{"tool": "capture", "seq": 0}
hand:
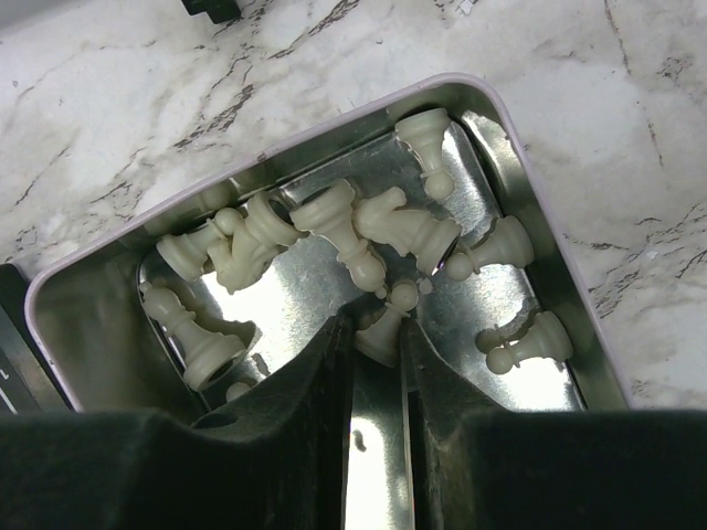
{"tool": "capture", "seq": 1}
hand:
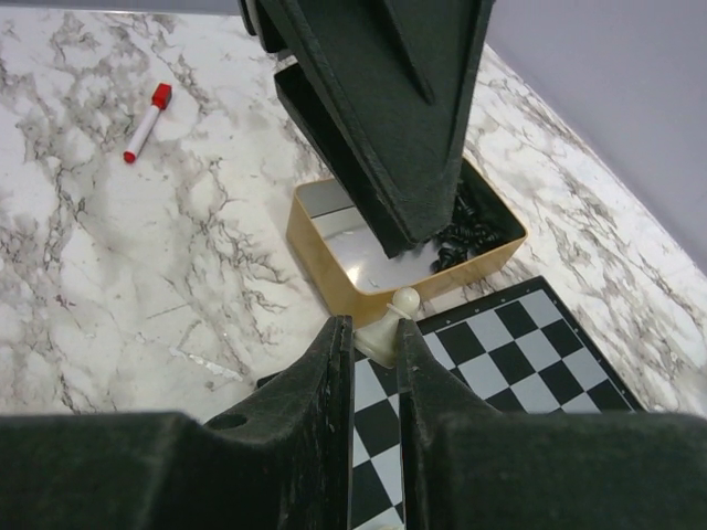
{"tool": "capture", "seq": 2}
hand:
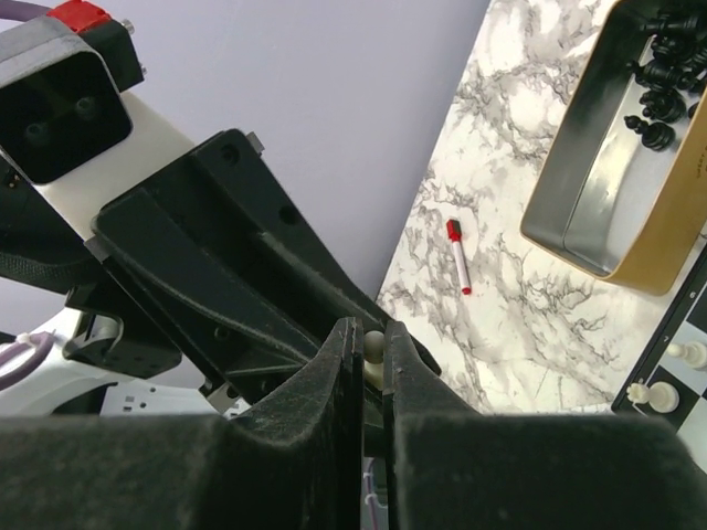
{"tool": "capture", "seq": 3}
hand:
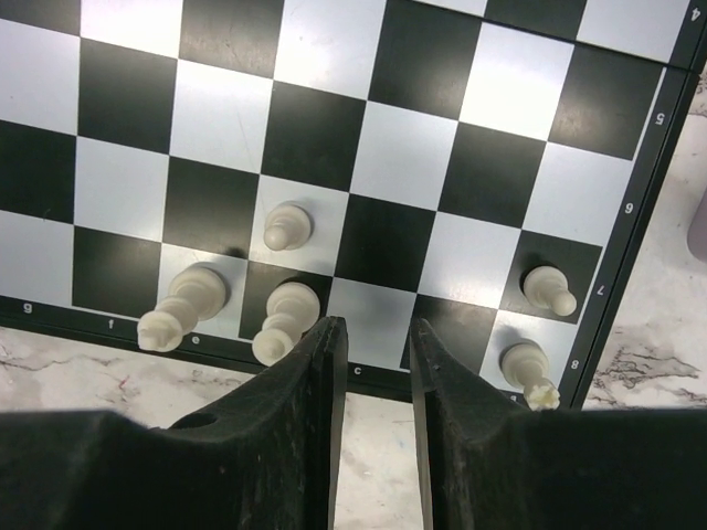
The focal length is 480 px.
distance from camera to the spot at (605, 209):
0.165 meters
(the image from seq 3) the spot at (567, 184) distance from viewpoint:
0.163 meters
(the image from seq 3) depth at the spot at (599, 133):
0.158 meters
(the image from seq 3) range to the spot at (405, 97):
0.159 meters
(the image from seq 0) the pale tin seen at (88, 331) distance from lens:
0.125 meters
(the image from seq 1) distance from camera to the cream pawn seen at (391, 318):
0.142 meters
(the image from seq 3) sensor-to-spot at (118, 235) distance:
0.179 meters
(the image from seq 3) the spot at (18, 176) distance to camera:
0.176 meters
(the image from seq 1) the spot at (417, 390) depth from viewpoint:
0.088 meters
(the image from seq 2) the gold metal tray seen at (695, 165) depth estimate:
0.266 meters
